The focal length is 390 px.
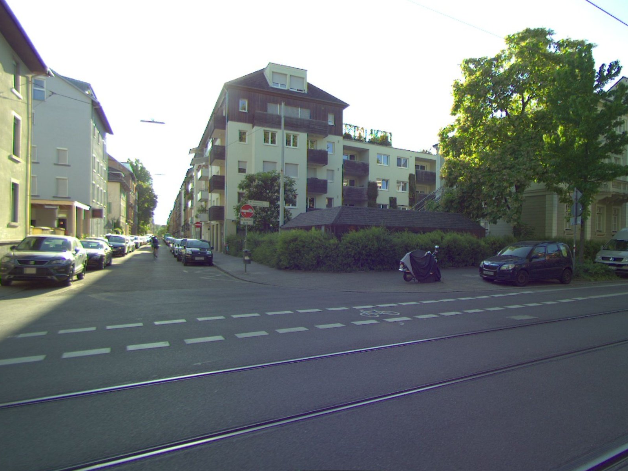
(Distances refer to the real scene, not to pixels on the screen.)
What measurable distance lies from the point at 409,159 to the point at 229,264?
33.4 meters

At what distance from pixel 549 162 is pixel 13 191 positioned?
83.1 ft

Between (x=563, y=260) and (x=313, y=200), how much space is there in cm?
2761

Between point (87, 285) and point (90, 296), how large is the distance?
7.85ft

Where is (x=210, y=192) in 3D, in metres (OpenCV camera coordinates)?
(-12.46, -4.97, 47.76)

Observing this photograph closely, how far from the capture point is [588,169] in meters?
17.3

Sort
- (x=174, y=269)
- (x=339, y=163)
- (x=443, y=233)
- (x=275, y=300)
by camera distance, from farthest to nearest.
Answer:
1. (x=339, y=163)
2. (x=443, y=233)
3. (x=174, y=269)
4. (x=275, y=300)

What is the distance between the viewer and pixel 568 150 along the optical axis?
56.1 ft

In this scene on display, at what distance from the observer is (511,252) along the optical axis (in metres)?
14.0

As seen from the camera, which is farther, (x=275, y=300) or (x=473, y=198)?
(x=473, y=198)

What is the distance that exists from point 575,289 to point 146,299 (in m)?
12.3

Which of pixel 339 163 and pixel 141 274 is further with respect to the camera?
pixel 339 163

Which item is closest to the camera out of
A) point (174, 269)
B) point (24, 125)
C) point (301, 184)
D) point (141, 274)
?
point (141, 274)

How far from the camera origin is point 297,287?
38.7 feet

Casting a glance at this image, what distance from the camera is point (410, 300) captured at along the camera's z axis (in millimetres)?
9377

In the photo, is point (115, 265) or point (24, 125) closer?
point (115, 265)

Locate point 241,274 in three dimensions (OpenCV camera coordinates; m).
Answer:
(-2.88, 1.50, 15.67)

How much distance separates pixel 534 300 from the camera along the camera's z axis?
9.42 meters

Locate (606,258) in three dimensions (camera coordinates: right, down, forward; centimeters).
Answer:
(1406, 105, 1771)

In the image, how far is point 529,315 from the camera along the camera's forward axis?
7.37 m

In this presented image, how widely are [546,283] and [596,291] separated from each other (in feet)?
8.45

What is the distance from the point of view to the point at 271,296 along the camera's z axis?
9.75m

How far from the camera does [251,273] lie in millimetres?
15626
